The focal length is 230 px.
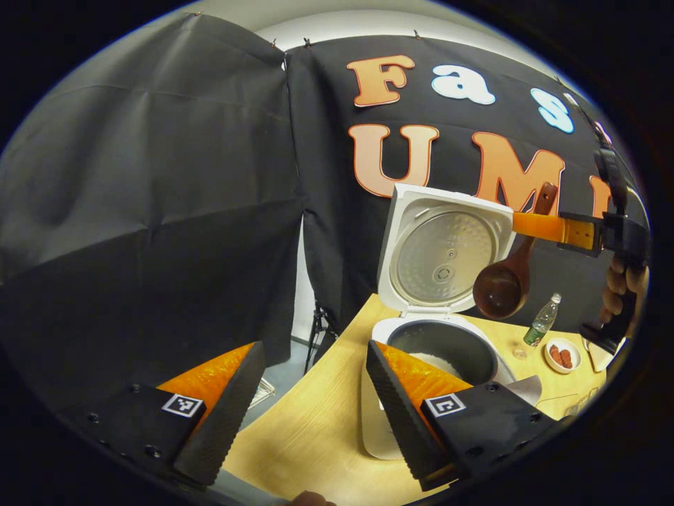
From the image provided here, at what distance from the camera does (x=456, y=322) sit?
0.40 m

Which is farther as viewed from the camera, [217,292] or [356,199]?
[356,199]

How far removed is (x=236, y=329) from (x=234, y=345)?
0.09 metres

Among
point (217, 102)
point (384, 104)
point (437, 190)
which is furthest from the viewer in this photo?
point (384, 104)

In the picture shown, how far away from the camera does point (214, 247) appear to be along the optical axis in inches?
22.54

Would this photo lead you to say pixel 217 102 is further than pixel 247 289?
No

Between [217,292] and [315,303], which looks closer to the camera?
[217,292]

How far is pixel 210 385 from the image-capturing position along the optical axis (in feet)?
0.26

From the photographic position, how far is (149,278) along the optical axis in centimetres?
39.1

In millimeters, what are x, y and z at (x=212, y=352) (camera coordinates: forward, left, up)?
(638, 436, -406)

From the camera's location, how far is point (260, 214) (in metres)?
0.74

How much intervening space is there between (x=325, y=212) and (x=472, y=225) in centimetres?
72.9

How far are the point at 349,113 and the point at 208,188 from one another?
2.212 feet

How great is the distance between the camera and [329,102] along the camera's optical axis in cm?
79.9

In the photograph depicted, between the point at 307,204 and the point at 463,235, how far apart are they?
0.76 meters

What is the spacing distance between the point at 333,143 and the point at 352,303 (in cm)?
87.9

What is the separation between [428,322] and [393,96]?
2.876 feet

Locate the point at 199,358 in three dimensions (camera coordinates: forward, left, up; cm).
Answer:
(57.5, 45.7, -41.0)

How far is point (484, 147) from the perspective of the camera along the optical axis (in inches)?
21.80

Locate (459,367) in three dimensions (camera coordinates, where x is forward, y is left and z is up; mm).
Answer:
(361, -265, -265)

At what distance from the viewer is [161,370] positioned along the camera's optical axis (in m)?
0.43

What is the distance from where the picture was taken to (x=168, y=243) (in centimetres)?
42.5

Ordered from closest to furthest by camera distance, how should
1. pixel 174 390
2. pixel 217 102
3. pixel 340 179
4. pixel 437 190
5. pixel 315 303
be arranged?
pixel 174 390, pixel 437 190, pixel 217 102, pixel 340 179, pixel 315 303
